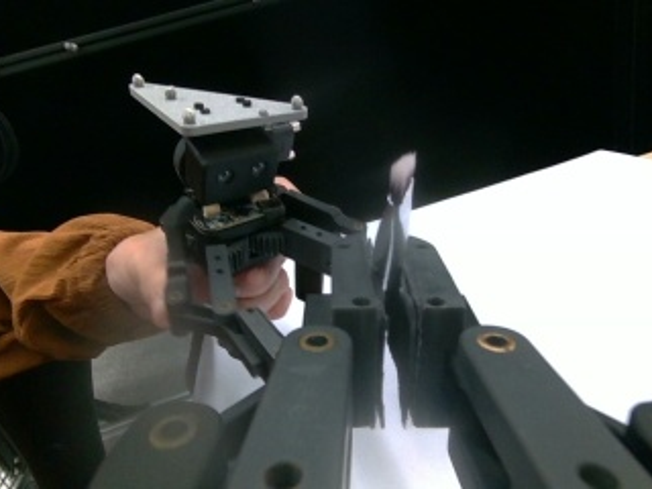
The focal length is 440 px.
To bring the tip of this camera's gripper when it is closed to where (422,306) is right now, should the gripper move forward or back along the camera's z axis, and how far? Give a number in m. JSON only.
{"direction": "back", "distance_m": 0.035}

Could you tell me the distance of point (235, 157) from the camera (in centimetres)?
22.4

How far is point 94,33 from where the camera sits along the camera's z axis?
0.98m

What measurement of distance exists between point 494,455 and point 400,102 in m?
1.06

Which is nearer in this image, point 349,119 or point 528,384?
point 528,384

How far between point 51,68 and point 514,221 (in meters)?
1.03

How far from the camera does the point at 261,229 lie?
0.790 feet

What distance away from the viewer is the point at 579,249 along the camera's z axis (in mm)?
358

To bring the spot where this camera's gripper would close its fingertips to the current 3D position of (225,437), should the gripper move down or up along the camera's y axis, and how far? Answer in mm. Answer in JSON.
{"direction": "down", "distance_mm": 19}

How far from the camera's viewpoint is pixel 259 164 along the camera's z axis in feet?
0.77

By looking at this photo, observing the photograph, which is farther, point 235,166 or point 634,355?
point 634,355

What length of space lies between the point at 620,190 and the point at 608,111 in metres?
0.86

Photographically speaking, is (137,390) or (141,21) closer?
(141,21)

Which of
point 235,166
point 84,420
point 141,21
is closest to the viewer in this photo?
point 235,166

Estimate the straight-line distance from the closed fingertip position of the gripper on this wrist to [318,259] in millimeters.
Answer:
118

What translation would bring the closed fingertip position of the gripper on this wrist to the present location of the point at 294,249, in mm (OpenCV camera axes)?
(-29, -4, 126)

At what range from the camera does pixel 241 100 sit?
0.23 metres

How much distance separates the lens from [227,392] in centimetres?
31.6

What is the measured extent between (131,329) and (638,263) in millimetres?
383

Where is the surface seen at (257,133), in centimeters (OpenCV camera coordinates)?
(-3.6, -5.8, 23.4)

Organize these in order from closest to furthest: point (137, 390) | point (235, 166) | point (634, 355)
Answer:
point (235, 166)
point (634, 355)
point (137, 390)

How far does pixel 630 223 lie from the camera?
373 mm

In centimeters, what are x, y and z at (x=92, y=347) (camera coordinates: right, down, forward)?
(-18.3, 8.1, 35.2)

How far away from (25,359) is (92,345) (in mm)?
55

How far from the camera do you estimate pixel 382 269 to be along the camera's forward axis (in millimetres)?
91

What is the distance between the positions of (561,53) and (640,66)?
208mm

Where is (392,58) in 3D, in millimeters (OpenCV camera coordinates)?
(153, -429, 1011)
